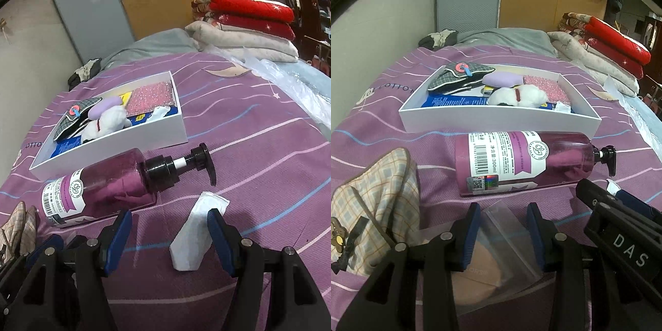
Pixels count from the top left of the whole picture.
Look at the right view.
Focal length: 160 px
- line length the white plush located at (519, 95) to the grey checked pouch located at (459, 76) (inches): 5.0
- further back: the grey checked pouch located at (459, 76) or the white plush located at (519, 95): grey checked pouch
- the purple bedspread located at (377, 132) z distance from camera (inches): 6.0
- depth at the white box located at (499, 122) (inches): 7.0
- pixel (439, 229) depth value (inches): 4.0
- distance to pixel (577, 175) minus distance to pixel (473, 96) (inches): -4.3
